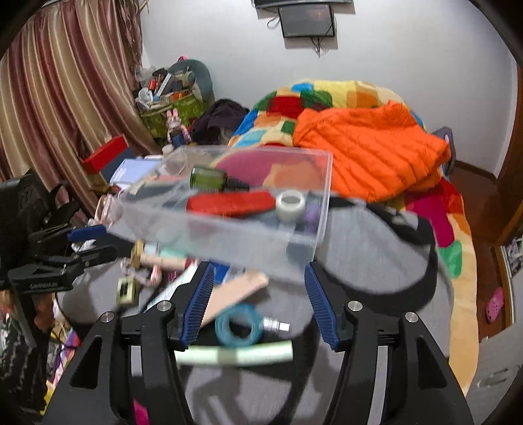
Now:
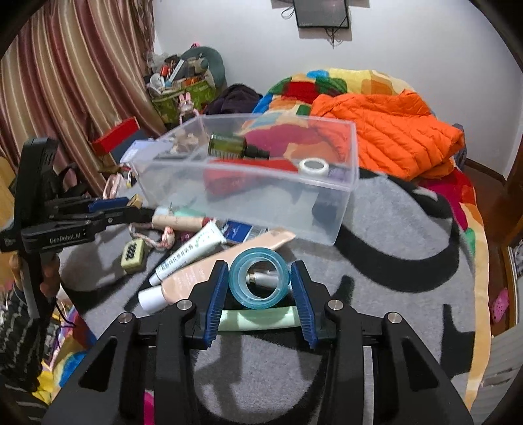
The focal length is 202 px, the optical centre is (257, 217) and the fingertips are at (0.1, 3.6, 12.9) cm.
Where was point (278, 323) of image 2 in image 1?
[260, 358]
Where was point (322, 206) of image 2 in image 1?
[295, 246]
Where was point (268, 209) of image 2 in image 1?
[245, 248]
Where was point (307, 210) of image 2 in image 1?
[281, 250]
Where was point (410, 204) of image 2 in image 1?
[387, 234]
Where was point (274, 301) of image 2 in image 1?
[252, 341]
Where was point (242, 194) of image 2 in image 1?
[221, 233]
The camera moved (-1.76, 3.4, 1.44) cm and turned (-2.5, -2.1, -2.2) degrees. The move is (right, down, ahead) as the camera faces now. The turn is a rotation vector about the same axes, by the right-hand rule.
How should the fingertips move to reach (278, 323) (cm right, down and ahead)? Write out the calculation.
Same point in image 1: (260, 358)
Lens distortion: too large to triangulate
Depth ≈ 12.4 cm
Right of the camera ≈ 1.4 cm
Down from the camera ≈ 7.2 cm
From the fingertips = (right, down, depth) - fingertips = (1.4, 7.2, 12.4) - (0.1, 3.6, 12.9) = (1.3, 3.6, -0.5) cm
Between the fingers? no
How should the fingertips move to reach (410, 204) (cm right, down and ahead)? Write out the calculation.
Same point in image 1: (387, 234)
Lens distortion: too large to triangulate
Depth ≈ 18.8 cm
Right of the camera ≈ 18.1 cm
Down from the camera ≈ -1.5 cm
From the fingertips = (right, down, depth) - fingertips = (18.1, -1.5, 18.8) - (0.1, 3.6, 12.9) = (18.0, -5.1, 5.9) cm
Between the fingers? no
